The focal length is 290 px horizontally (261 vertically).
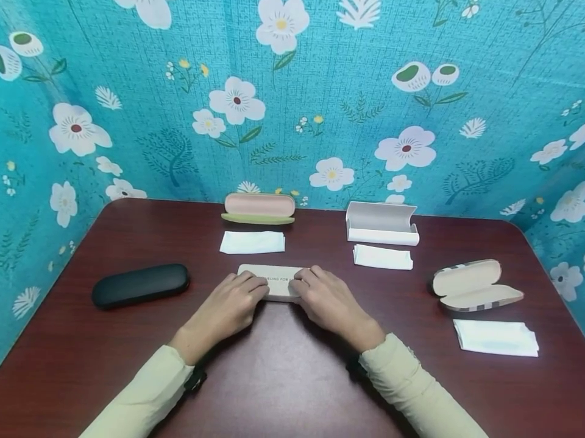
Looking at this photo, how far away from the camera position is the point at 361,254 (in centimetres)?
60.8

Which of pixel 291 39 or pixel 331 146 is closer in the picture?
pixel 291 39

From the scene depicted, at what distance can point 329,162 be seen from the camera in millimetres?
584

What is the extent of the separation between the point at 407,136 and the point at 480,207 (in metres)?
0.302

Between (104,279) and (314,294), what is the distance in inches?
14.68

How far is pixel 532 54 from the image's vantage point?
1.252 feet

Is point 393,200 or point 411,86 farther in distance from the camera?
point 393,200

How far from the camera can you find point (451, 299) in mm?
535

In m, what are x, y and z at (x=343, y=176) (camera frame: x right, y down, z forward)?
(0.109, -0.102, 0.614)

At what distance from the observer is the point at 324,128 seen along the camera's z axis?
515 mm

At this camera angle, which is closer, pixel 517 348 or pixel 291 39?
pixel 291 39

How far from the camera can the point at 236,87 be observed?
18.31 inches

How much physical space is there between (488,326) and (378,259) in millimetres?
238

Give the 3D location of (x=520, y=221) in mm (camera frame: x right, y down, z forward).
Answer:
(587, 8, 718)

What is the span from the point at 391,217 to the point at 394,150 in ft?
0.650

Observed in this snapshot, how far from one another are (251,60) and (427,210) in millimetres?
529

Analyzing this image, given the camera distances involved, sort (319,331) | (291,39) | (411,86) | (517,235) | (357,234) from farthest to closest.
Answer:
1. (517,235)
2. (357,234)
3. (319,331)
4. (411,86)
5. (291,39)

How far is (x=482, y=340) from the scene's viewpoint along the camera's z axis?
0.502 metres

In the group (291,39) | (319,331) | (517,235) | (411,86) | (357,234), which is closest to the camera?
(291,39)

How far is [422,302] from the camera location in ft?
1.834

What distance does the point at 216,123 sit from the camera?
1.697 ft

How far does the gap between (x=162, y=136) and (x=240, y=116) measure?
163 mm

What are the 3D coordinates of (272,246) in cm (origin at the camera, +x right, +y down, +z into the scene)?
(-4.1, 6.6, 62.1)
